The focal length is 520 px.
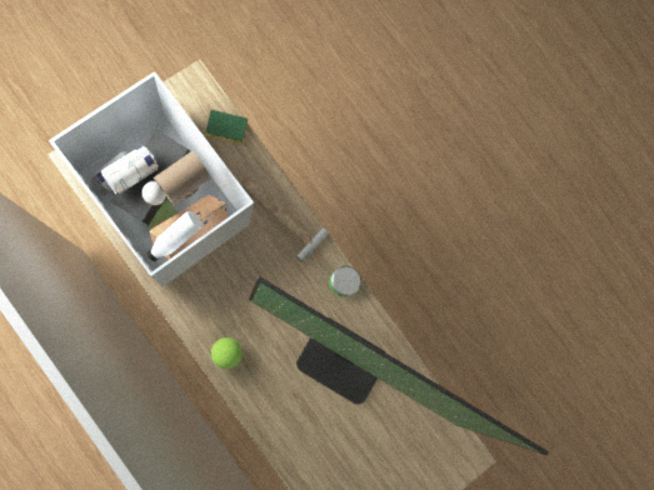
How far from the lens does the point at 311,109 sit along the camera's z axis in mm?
2589

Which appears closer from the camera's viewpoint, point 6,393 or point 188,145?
point 188,145

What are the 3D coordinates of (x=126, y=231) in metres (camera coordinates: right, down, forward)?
(-0.549, -0.038, 1.399)

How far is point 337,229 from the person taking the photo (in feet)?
8.182

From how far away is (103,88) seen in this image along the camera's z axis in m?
2.418

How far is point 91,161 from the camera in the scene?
1410 mm

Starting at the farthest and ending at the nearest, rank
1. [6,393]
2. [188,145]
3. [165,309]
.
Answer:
[6,393] → [188,145] → [165,309]

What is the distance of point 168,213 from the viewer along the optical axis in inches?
53.72

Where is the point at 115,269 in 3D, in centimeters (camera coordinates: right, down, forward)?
(-94.6, 10.6, 226.3)

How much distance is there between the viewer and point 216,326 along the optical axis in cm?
139.6

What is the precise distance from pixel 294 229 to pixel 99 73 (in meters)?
1.563

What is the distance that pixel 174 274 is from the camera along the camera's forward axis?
1.350 meters

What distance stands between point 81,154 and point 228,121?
0.407 metres

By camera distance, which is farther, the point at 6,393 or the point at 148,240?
the point at 6,393

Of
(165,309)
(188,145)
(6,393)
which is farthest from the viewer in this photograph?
(6,393)

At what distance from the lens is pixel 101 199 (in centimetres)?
140.3

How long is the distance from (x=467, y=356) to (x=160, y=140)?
177.6 centimetres

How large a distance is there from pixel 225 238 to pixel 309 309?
0.546m

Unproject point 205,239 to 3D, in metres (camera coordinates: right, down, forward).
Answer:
(-0.292, -0.014, 1.245)

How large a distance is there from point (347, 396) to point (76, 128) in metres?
0.974

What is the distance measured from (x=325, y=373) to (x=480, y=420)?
1.655 feet

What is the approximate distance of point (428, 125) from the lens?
2.685m
